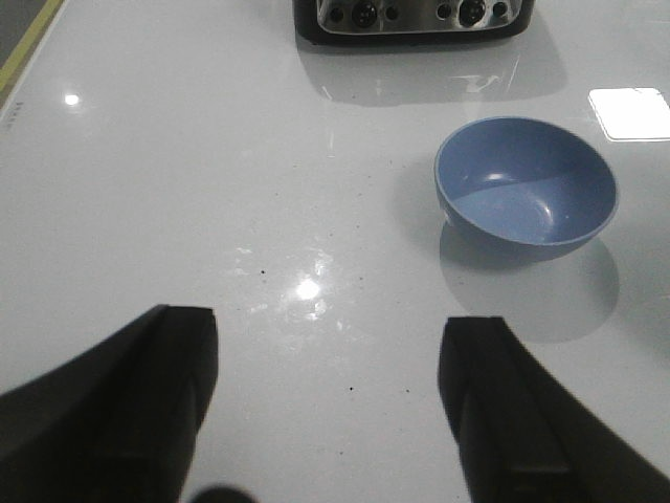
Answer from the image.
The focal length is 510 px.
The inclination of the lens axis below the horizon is 55°.
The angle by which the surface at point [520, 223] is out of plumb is 87°.
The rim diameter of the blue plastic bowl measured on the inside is 13 cm.
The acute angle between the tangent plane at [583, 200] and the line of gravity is 26°.
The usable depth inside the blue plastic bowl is 5 cm.
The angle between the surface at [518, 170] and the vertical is 39°.
